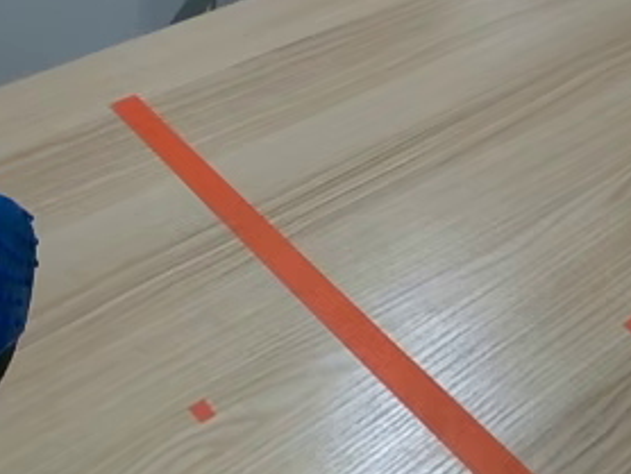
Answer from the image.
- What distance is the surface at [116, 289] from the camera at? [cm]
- About 45.3 cm.
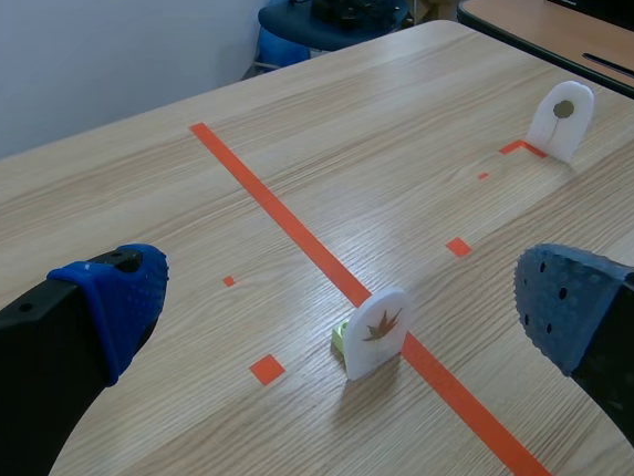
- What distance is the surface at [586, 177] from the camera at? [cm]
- About 50.0 cm.
